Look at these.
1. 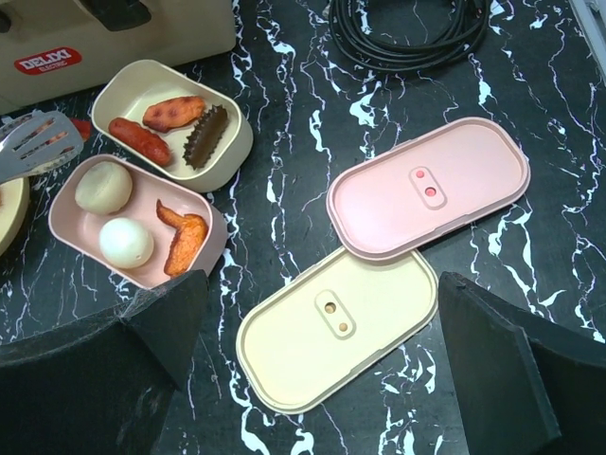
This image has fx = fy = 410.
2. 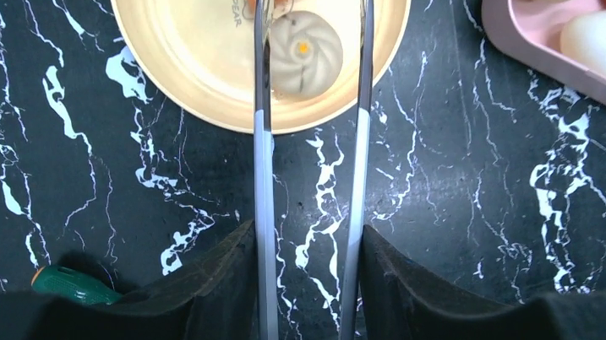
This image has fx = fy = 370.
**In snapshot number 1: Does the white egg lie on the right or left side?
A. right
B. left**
B.

